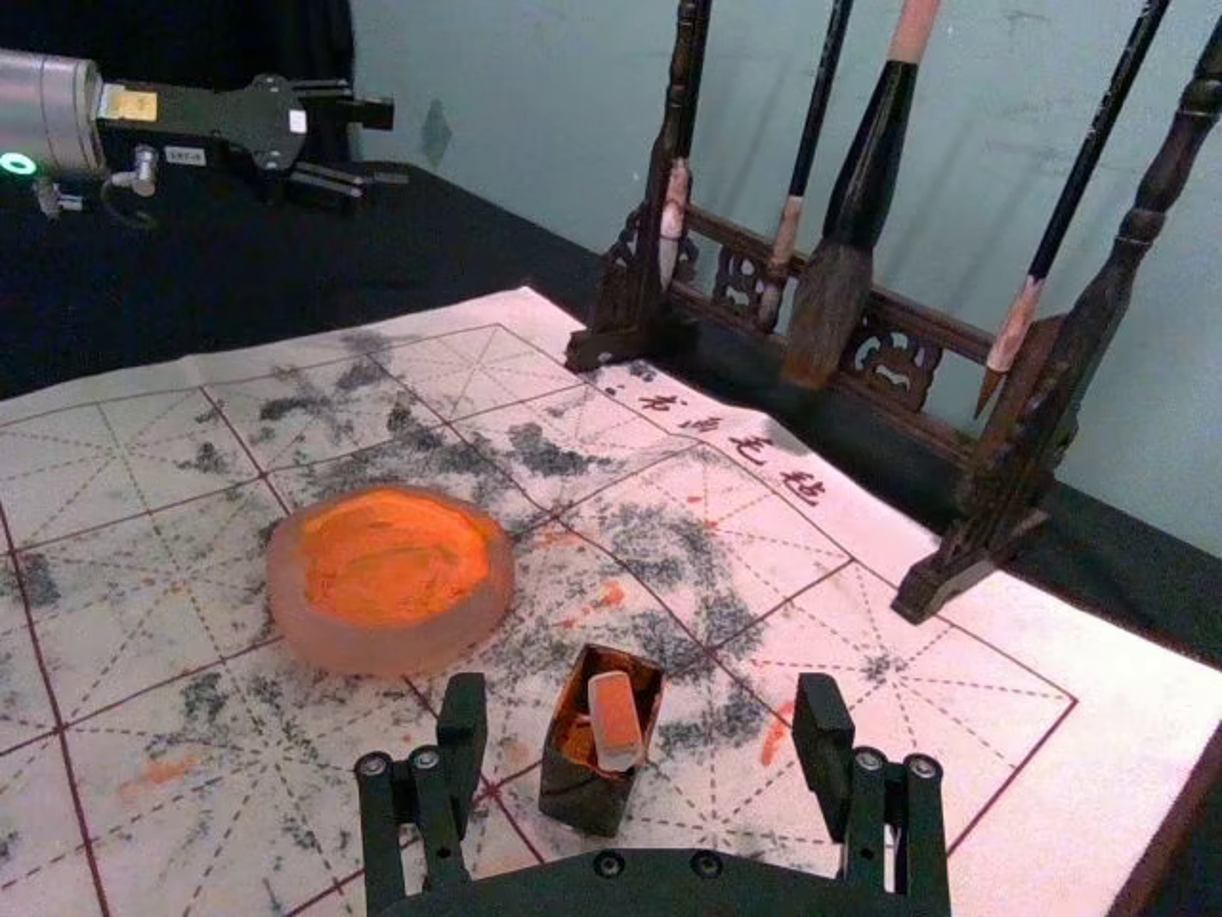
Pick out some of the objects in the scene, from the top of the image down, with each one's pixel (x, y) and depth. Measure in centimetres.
1. calligraphy brush: [791, 213]; 35.8 cm
2. calligraphy brush: [673, 216]; 42.3 cm
3. calligraphy brush: [833, 289]; 33.1 cm
4. wooden brush stand: [890, 365]; 35.0 cm
5. white calligraphy mat: [165, 751]; 23.2 cm
6. small dark box: [577, 793]; 21.3 cm

